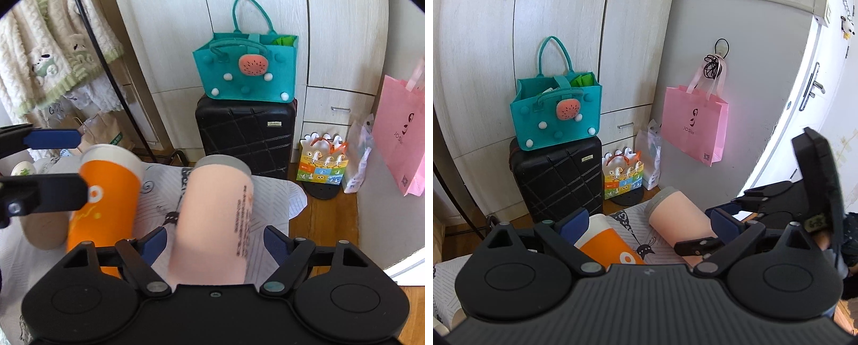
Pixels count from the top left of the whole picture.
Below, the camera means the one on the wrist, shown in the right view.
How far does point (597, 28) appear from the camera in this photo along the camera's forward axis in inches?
24.78

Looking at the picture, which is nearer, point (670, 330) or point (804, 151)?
point (670, 330)

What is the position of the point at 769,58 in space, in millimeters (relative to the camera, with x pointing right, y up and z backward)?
(413, 357, -504)

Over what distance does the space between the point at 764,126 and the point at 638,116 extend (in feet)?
2.227

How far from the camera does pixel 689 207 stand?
0.241m

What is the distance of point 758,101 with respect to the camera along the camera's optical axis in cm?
59.7

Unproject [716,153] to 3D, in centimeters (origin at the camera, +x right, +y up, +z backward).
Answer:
(27.6, 4.5, -76.2)

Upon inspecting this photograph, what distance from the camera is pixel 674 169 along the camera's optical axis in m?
1.091

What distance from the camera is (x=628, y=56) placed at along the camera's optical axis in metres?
0.804

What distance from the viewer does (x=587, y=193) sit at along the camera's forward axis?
32.17 inches

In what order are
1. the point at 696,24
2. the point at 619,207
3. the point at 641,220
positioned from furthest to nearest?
the point at 619,207, the point at 696,24, the point at 641,220

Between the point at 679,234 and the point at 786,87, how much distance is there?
0.596m

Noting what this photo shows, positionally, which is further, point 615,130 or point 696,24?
point 615,130

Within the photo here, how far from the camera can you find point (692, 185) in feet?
3.285

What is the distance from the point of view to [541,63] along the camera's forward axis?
54.0cm

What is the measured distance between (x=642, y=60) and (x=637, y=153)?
0.506 meters

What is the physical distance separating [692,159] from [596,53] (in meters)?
0.659

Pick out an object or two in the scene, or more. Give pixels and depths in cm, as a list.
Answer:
- pink bag (694, 127): 79.3 cm
- white door (805, 105): 58.7 cm
